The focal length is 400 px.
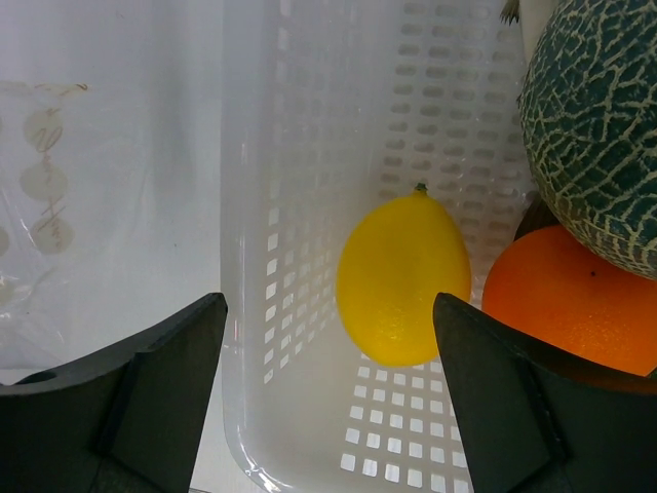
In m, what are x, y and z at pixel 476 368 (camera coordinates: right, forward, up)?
(0.038, 0.107, -0.031)

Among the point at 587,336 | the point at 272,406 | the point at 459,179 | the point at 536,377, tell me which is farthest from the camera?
the point at 459,179

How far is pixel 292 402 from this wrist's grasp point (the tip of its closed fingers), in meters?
0.073

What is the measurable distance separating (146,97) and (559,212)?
231 millimetres

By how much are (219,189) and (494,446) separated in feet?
0.682

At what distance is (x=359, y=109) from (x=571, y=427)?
0.191 meters

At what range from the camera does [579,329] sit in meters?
0.158

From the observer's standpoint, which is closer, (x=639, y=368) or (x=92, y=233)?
(x=639, y=368)

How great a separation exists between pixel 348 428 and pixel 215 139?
18.0 cm

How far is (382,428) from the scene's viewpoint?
202 millimetres

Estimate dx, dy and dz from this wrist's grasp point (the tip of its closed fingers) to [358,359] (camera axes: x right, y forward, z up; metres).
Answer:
(0.017, 0.091, -0.046)

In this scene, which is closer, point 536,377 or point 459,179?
point 536,377

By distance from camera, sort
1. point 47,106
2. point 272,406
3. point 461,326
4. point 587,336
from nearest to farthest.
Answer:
point 461,326, point 587,336, point 272,406, point 47,106

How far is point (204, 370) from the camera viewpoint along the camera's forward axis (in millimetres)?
127

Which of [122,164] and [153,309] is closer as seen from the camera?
[122,164]

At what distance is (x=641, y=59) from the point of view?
0.092 m

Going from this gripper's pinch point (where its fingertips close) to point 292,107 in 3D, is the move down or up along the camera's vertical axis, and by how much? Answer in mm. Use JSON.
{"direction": "up", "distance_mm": 83}

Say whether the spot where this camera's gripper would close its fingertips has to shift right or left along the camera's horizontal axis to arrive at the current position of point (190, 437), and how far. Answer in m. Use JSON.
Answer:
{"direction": "left", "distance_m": 0.039}

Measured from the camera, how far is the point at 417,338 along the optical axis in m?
0.184

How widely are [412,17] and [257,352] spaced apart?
17.8cm

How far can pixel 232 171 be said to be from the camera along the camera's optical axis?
24.5 cm

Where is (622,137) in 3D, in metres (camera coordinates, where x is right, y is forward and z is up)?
(0.072, 0.099, 0.028)

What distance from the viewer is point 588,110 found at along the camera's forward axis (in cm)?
10.5

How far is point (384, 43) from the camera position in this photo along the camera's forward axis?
0.677ft

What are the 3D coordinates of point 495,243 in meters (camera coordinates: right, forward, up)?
(0.092, 0.226, 0.004)

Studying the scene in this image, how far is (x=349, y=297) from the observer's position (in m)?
0.192

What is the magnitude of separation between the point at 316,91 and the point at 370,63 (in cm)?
3.8
